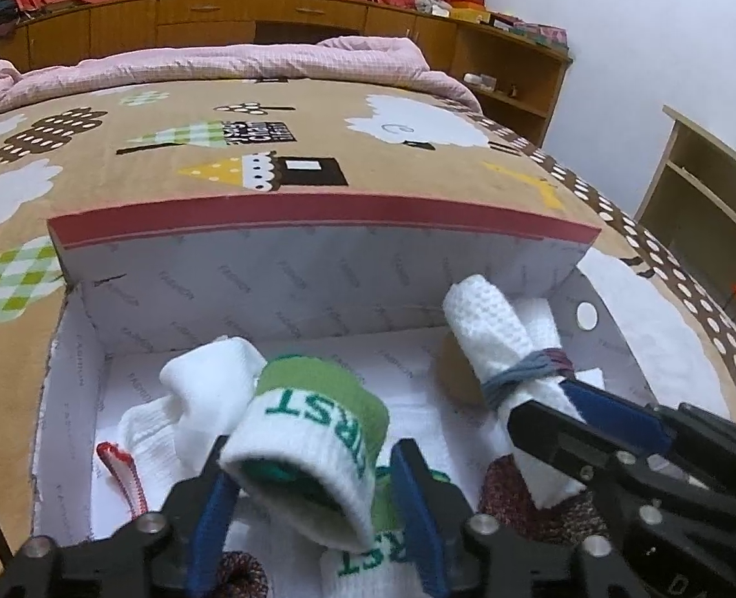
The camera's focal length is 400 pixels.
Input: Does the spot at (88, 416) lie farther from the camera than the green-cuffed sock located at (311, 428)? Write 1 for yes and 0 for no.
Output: 1
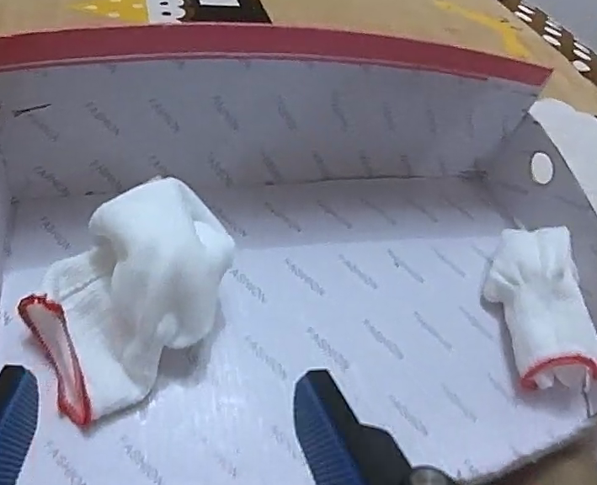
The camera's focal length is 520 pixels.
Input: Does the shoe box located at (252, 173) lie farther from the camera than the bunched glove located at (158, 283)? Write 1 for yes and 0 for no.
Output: 1
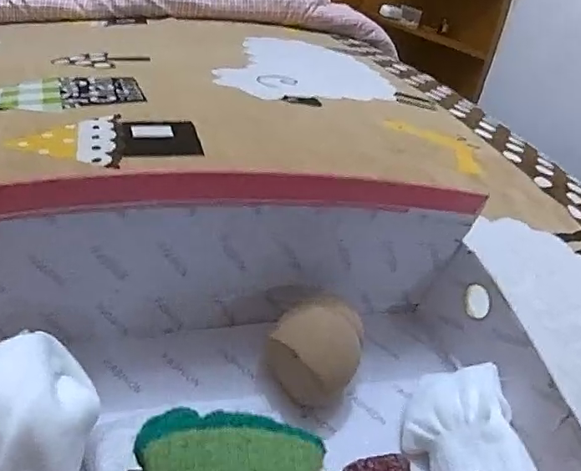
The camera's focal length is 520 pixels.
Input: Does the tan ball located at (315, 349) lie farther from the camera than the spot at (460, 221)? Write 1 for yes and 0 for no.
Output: 0
